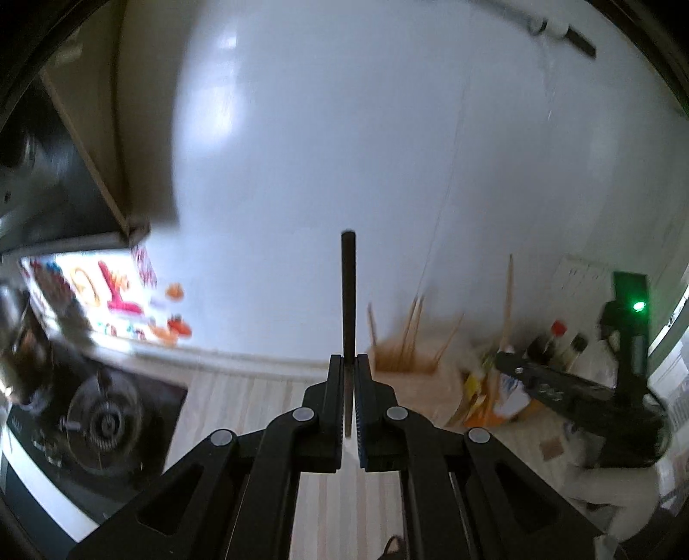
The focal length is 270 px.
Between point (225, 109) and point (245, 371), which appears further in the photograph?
point (245, 371)

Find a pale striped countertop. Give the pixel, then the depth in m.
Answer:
(241, 413), 0.438 m

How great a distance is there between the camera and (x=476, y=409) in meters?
0.382

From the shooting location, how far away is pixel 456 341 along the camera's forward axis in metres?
0.430

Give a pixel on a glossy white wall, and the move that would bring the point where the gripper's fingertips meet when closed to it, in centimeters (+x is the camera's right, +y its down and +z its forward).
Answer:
(344, 128), offset (-0.4, -21.2, 11.2)

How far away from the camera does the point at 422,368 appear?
13.84 inches

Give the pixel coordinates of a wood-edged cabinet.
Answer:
(85,150)

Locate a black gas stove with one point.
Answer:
[103,422]

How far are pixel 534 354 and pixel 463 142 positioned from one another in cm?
40.4

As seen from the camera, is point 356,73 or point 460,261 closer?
point 356,73

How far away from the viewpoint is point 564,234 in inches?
12.12

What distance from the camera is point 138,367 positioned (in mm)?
460

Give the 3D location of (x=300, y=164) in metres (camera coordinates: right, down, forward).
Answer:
(-0.053, -0.145, 0.267)

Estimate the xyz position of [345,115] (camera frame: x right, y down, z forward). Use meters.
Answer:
(-0.003, -0.189, 0.233)

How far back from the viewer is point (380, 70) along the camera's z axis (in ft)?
0.652

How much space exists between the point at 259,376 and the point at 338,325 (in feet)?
0.703

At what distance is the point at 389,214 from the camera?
1.006 ft

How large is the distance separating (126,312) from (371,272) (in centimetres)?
50.3

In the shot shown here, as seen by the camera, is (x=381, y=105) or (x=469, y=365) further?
(x=469, y=365)

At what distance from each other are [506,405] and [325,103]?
48.8 cm

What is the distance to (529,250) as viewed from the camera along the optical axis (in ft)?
1.087

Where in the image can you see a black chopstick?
[348,297]
